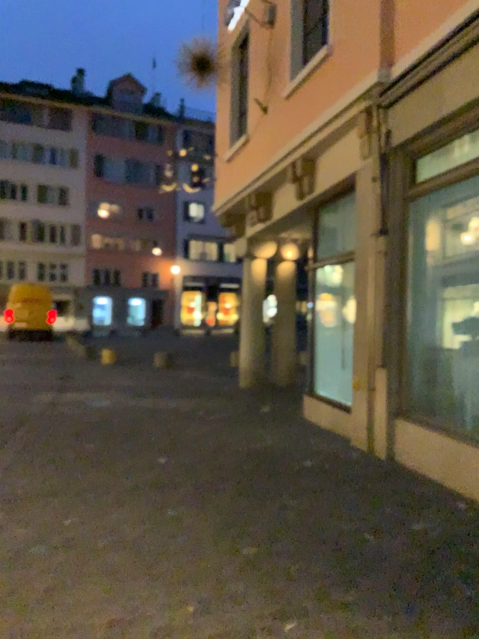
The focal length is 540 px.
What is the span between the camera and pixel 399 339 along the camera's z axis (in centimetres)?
493

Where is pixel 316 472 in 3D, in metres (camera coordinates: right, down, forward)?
(0.66, 1.35, 4.57)

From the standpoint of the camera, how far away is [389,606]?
8.00 ft

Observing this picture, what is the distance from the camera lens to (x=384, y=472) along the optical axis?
457 centimetres

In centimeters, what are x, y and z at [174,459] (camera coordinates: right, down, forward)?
(-59, 136, 500)

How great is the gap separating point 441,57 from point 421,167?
94 cm

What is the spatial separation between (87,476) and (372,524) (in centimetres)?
234

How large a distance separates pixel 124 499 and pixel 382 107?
404 cm

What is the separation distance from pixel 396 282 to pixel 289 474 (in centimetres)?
197

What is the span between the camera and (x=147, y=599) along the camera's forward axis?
98.8 inches

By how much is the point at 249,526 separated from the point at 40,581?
4.12 ft

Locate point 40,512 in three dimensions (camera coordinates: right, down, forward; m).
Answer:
(-1.35, 1.35, 3.66)

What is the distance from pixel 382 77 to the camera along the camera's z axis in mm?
4855

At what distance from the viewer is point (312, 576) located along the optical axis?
8.93 ft

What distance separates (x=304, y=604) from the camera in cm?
246

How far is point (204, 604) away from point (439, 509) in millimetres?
1906

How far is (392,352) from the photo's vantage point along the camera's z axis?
493 cm

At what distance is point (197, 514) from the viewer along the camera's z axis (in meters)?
3.60
